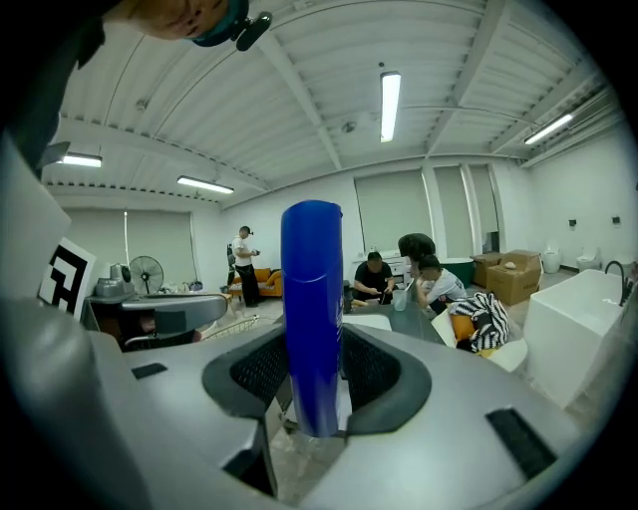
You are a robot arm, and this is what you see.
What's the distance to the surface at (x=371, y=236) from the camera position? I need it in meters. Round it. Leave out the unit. 3.2
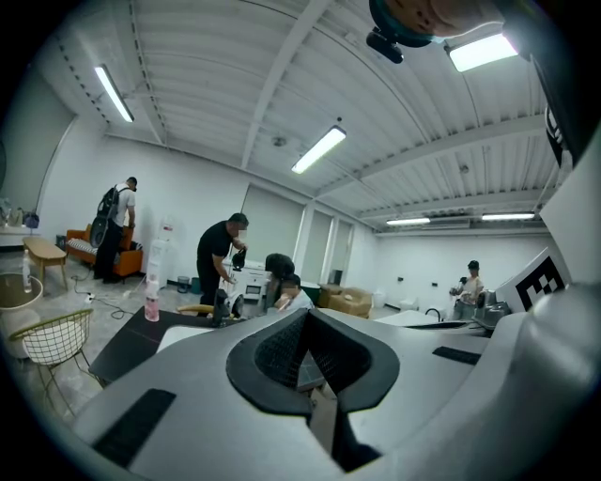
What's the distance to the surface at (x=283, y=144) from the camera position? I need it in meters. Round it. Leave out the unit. 1.7
